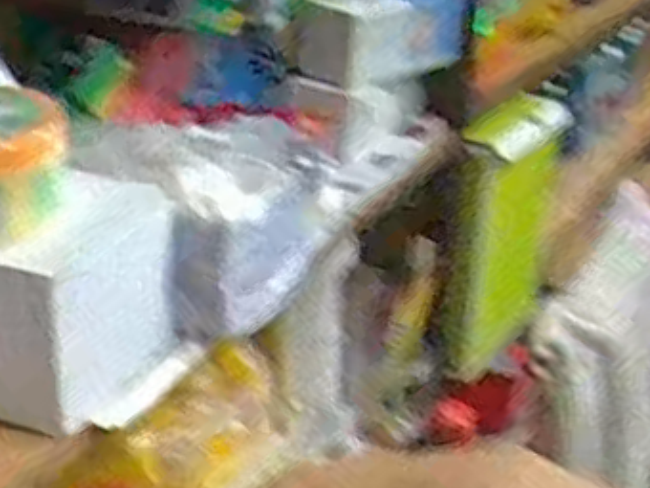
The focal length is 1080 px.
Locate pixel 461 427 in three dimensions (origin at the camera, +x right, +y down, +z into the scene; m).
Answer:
(0.157, 0.212, 1.254)

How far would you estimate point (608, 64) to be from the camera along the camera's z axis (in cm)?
237.4

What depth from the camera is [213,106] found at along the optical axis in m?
0.86

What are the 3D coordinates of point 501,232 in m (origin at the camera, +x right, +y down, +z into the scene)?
(0.208, -0.014, 1.284)

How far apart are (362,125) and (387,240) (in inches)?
6.30

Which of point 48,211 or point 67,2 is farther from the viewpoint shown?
point 67,2

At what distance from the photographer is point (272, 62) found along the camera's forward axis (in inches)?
35.51

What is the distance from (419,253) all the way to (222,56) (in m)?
0.37

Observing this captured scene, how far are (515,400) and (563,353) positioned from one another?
0.23 meters

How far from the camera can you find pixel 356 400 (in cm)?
104.0

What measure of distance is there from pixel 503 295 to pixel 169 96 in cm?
63.2

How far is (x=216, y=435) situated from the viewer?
783 millimetres

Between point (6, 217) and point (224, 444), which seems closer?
point (6, 217)

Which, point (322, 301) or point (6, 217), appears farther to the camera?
point (322, 301)

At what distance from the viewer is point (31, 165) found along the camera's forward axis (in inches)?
20.96

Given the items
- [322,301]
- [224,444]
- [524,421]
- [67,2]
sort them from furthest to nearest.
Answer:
[524,421], [322,301], [67,2], [224,444]

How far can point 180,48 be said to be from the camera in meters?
0.82

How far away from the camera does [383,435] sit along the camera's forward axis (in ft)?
3.48

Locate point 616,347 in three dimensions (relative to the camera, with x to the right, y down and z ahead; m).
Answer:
(0.458, 0.163, 1.729)

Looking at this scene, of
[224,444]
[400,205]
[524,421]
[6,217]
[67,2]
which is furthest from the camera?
[524,421]

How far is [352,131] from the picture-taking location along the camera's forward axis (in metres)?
0.92

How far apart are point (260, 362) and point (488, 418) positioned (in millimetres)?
461

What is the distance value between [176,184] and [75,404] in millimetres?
135
